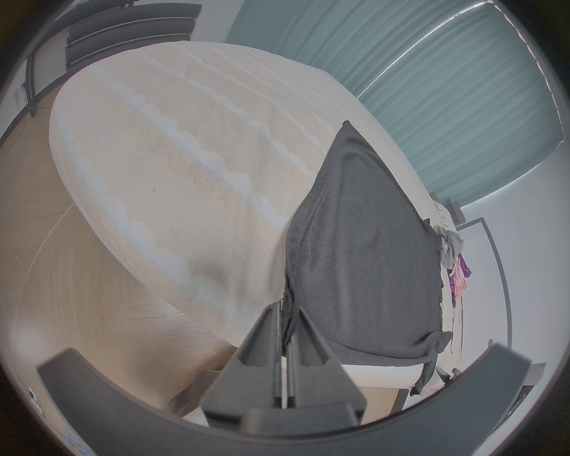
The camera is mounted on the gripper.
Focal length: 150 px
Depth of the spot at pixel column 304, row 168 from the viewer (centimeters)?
It's about 17.0 cm away.
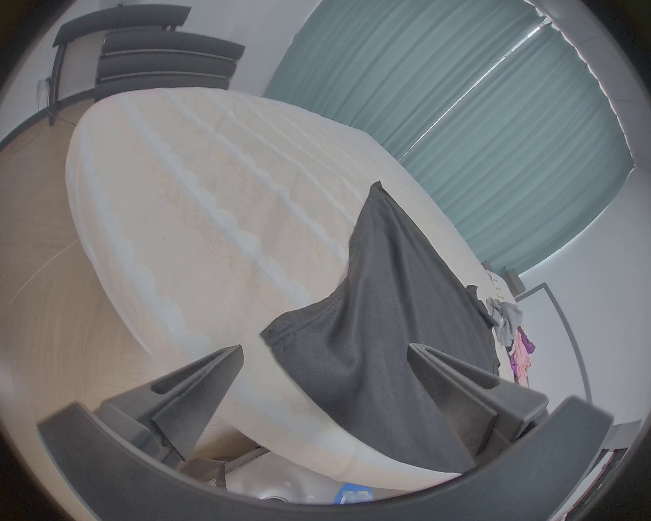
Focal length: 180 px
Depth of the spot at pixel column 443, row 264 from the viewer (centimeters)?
It's about 38.6 cm away.
